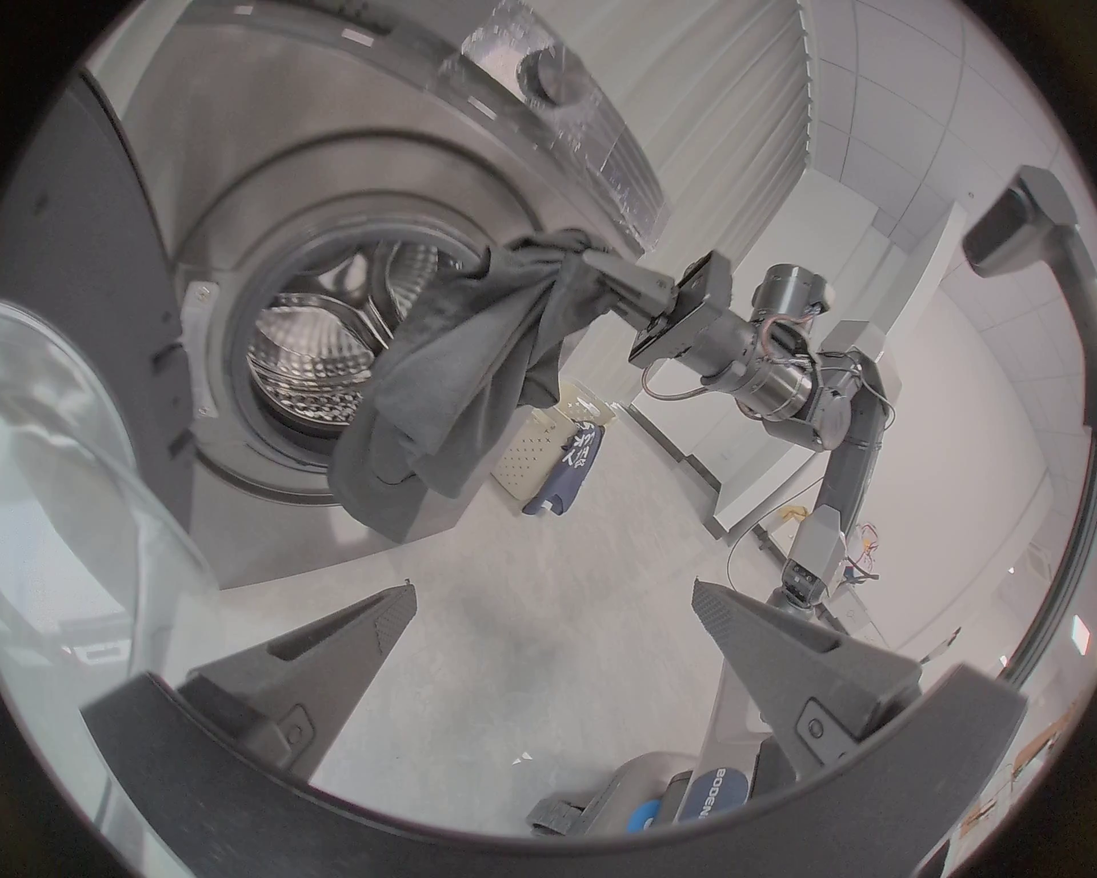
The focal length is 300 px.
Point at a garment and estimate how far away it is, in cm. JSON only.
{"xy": [474, 352], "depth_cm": 16.9}
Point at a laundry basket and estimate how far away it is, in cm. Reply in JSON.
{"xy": [523, 467], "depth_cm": 91.6}
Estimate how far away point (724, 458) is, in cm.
234.5
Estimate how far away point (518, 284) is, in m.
0.168
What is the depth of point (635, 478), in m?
1.705
